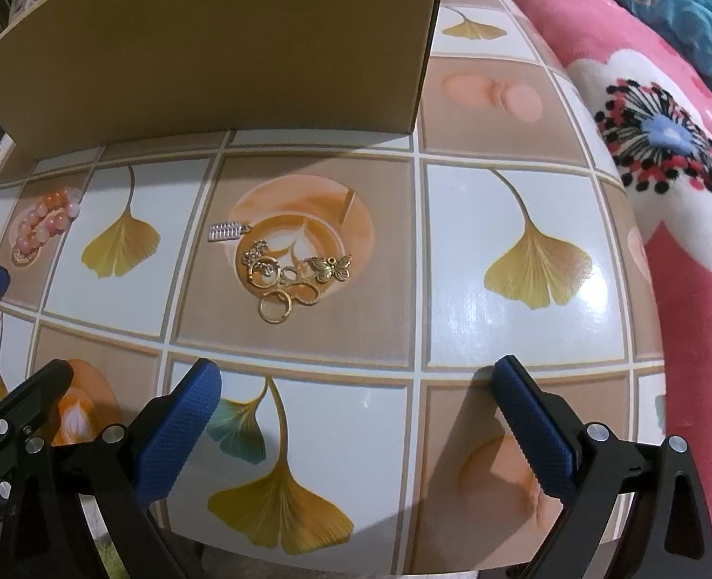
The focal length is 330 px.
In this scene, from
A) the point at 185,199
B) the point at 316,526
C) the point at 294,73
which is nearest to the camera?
the point at 316,526

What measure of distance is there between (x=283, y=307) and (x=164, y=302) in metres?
0.053

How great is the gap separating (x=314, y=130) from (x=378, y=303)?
0.093 metres

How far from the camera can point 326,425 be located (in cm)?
10.7

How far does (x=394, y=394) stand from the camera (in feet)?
0.363

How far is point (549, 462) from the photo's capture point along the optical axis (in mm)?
66

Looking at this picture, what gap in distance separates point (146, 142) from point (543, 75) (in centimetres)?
25.5

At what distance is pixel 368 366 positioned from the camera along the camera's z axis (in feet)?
0.375

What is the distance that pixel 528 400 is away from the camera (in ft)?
0.272

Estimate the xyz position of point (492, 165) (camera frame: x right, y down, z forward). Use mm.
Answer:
(65, -58, 139)

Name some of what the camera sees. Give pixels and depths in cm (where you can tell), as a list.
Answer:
- table [506, 220]: 12.9 cm
- bead bracelet [44, 226]
- pink flower blanket [673, 145]
- small silver tag [226, 232]: 13.1 cm
- cardboard box [219, 31]: 9.1 cm

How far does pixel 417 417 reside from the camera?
10.8 cm

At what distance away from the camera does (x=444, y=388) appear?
4.36 inches

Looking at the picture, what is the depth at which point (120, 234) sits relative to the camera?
133mm

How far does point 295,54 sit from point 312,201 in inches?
2.50

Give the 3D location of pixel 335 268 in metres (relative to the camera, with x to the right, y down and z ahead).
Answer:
(-0.008, -0.008, 0.126)

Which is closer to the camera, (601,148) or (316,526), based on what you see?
(316,526)

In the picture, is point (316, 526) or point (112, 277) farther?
point (112, 277)
